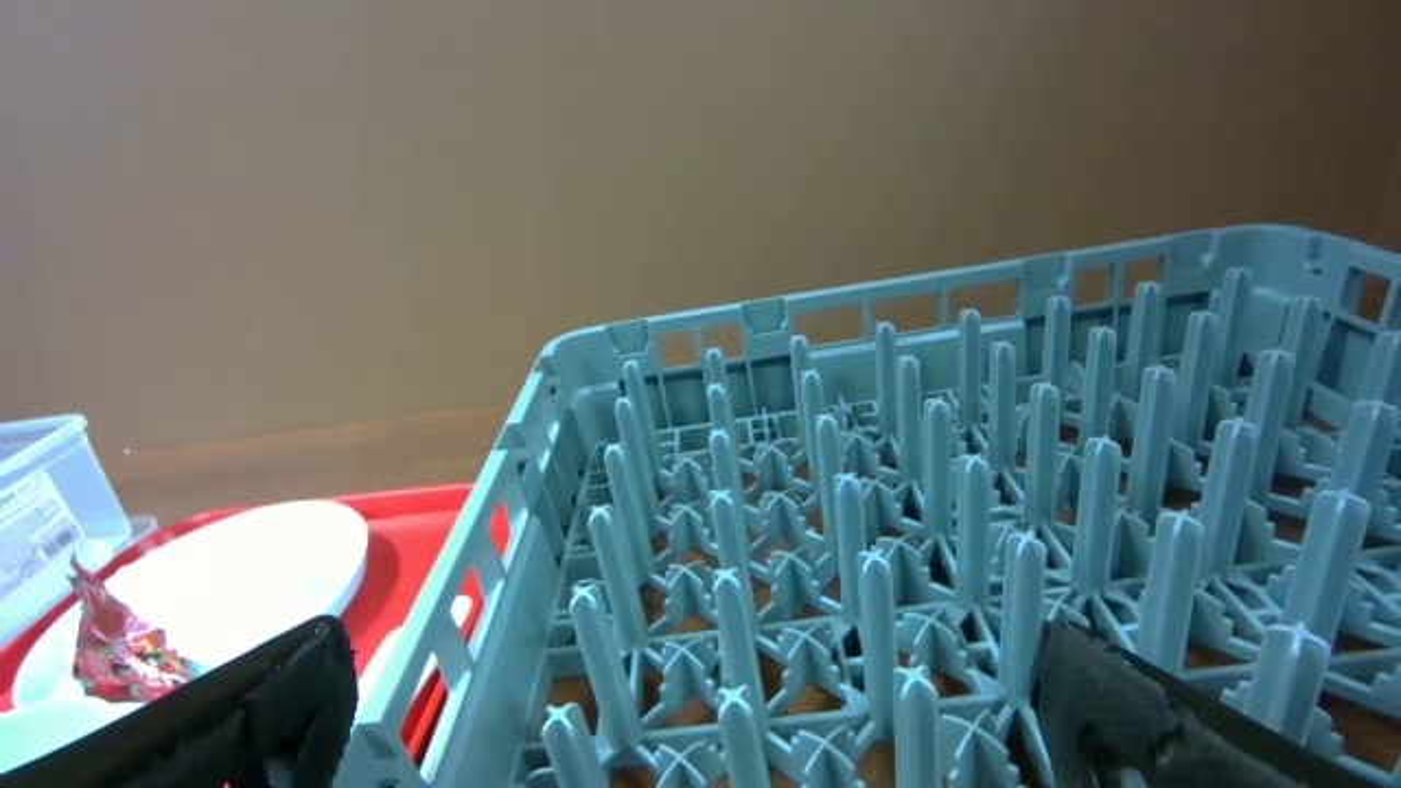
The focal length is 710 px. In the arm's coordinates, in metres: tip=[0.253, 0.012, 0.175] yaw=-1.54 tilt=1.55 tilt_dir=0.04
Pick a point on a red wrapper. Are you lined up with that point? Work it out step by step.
Red wrapper: pixel (128, 666)
Where the gripper would land if lowered straight down: below the picture
Offset right in the picture ≈ -0.313 m
Offset up in the picture ≈ 0.183 m
Picture right, in the arm's axes = (cos(yaw), sin(yaw)) = (cos(-1.54), sin(-1.54)) = (0.031, -1.000)
Picture up, in the arm's axes = (-sin(yaw), cos(yaw)) = (1.000, 0.031)
Move = offset right * picture right + offset up * picture up = -0.313 * (0.031, -1.000) + 0.183 * (1.000, 0.031) = (0.173, 0.319) m
Goal = tip + move = (0.253, 0.012) + (0.173, 0.319) = (0.426, 0.331) m
Length of the move = sqrt(0.173^2 + 0.319^2) = 0.363 m
Lined up (within 0.02 m)? 0.363 >= 0.02, so no
